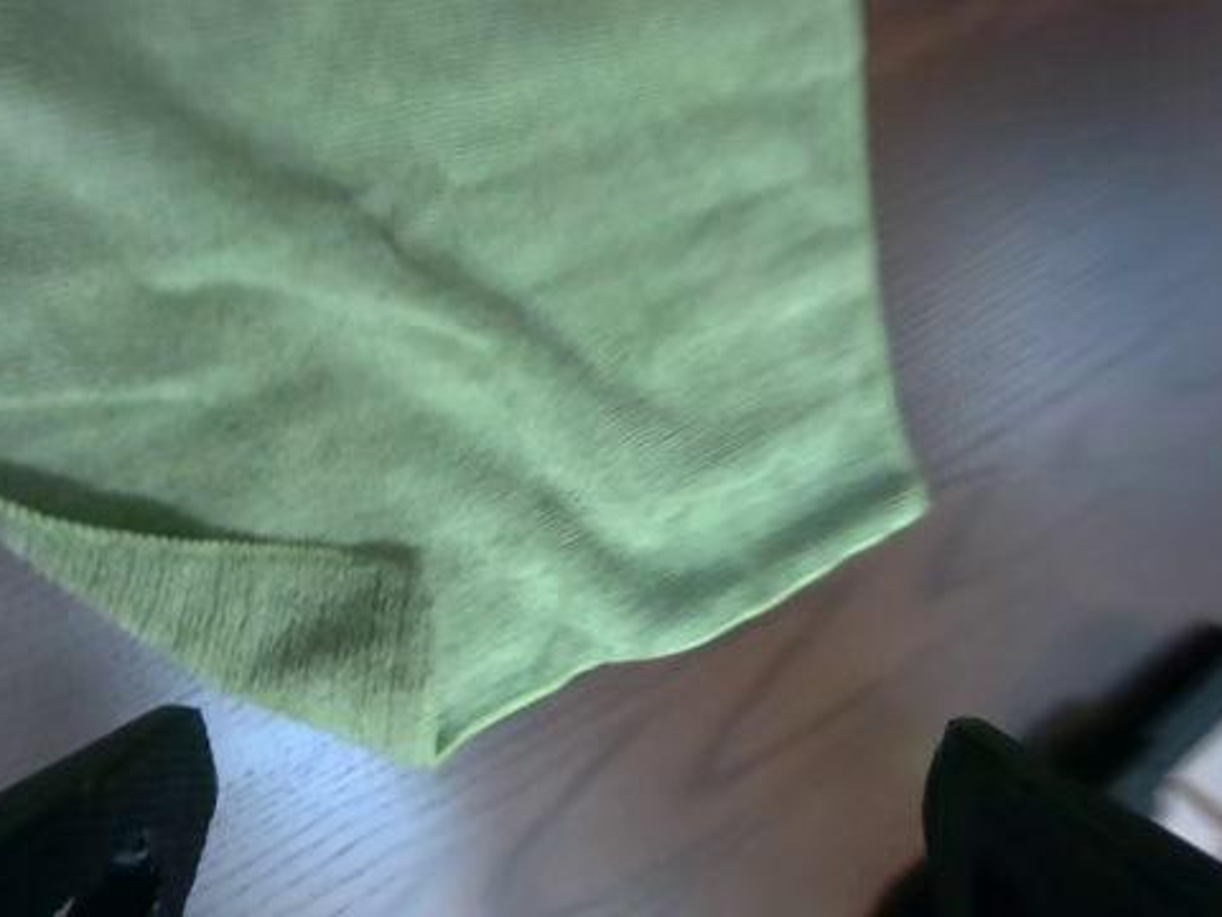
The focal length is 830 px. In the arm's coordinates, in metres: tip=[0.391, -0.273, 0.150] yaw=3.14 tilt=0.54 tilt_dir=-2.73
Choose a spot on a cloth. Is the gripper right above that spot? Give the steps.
Cloth: at (334, 301)
Going straight down, the gripper lands at: (288, 458)
Gap right in the image ≈ 0.015 m
Gap up in the image ≈ 0.043 m
Image right, in the arm's axes = (cos(yaw), sin(yaw)) = (cos(3.14), sin(3.14)) = (-1.000, 0.002)
Image up, in the arm's axes = (-sin(yaw), cos(yaw)) = (-0.002, -1.000)
Move = gap right × image right + gap up × image up = 0.015 × (-1.000, 0.002) + 0.043 × (-0.002, -1.000) = (-0.015, -0.043) m
New position = tip + move = (0.391, -0.273) + (-0.015, -0.043) = (0.376, -0.316) m
Distance to move = √((-0.015)² + (-0.043)²) = 0.046 m
Lined up (within 0.02 m)? 0.046 ≥ 0.02, so no
